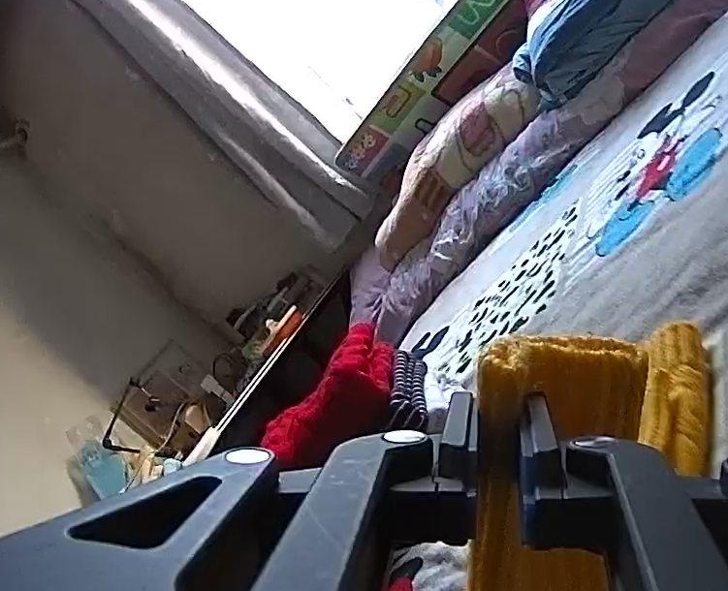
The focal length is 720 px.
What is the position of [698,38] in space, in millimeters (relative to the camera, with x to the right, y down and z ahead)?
(544, -426, 1047)

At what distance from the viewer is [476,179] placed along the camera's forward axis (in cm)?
148.2

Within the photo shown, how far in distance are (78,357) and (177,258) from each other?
20.19 inches

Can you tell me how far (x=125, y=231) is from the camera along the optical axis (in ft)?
8.459

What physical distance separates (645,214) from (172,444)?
1852mm

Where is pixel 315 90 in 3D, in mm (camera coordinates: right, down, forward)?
(-155, -603, 2090)

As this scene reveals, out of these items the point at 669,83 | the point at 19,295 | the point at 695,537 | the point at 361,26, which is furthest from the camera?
the point at 19,295

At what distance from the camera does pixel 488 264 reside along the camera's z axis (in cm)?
128.7

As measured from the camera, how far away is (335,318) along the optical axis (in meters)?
2.277

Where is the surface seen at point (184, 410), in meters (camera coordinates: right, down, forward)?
(-0.581, 0.368, 2.254)

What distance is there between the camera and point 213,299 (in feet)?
8.449

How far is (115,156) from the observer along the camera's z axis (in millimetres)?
2403

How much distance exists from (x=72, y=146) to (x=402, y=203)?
57.82 inches

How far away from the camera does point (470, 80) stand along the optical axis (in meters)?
1.778

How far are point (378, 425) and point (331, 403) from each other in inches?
1.96

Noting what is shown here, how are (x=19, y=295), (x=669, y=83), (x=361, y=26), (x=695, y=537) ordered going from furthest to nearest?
(x=19, y=295) → (x=361, y=26) → (x=669, y=83) → (x=695, y=537)

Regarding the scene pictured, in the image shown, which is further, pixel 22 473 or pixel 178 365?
pixel 178 365

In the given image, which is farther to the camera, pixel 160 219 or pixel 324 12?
pixel 160 219

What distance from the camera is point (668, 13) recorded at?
109.6 centimetres

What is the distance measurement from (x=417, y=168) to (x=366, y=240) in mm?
475

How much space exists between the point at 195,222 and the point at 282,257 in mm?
345

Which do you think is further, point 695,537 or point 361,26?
point 361,26

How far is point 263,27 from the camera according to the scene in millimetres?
2059
